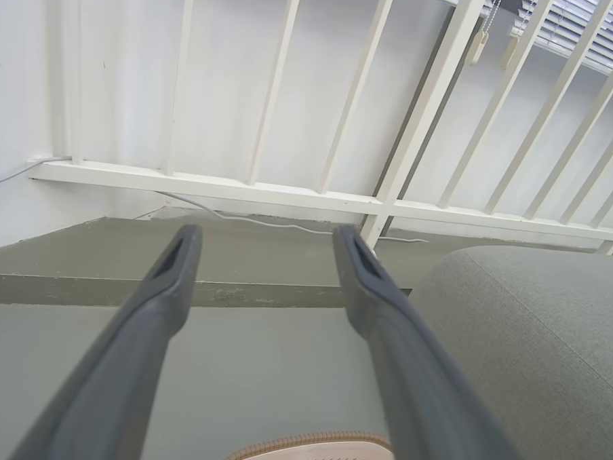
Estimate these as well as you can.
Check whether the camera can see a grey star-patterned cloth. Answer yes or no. No.
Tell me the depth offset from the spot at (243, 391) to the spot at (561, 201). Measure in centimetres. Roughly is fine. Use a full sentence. The distance from the camera to the spot at (561, 201) exceeds that to the spot at (243, 391) by 66 centimeters.
